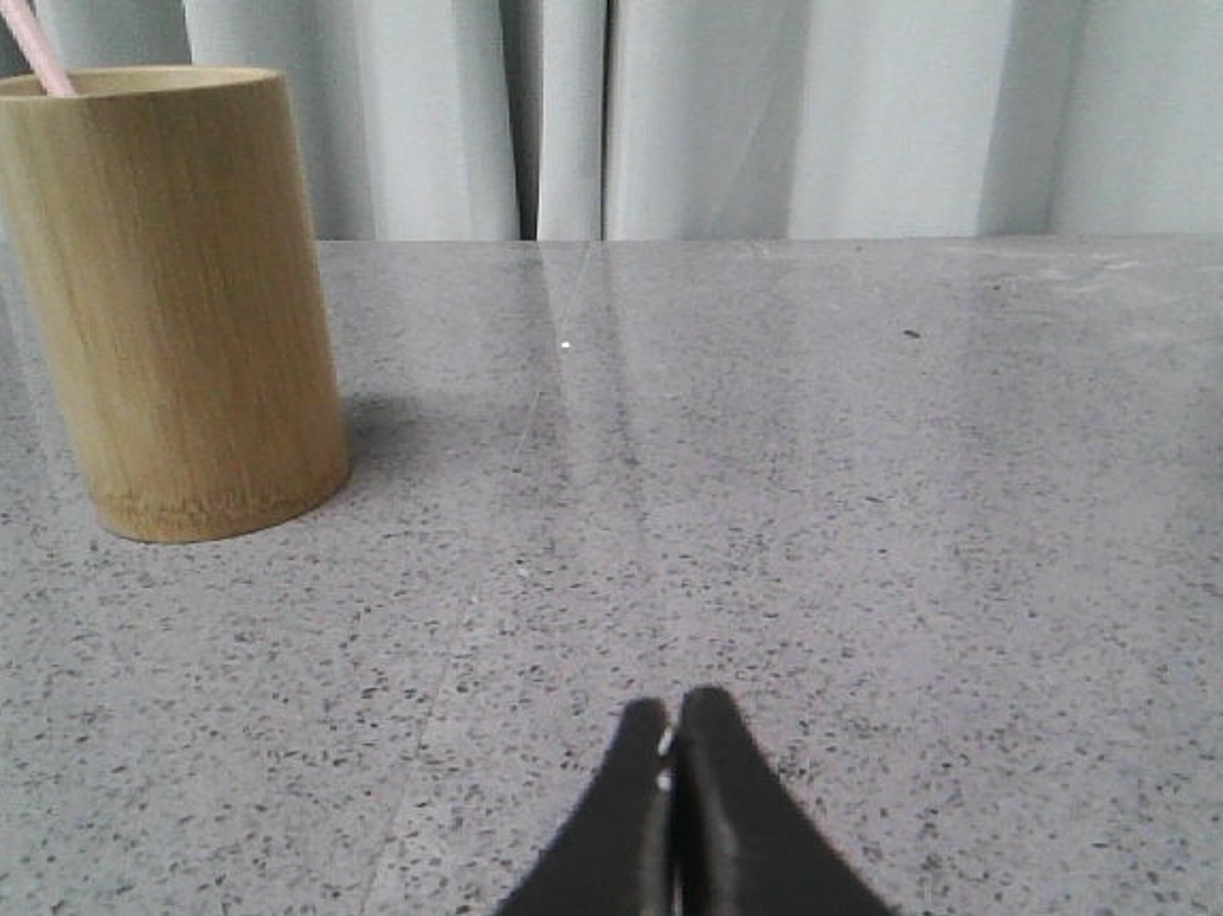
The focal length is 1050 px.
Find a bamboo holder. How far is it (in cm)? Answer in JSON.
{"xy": [177, 299], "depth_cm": 28.6}
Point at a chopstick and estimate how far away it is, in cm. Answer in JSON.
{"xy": [35, 47], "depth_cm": 30.3}
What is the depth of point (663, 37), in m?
0.61
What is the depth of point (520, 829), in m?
0.21
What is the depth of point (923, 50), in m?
0.63
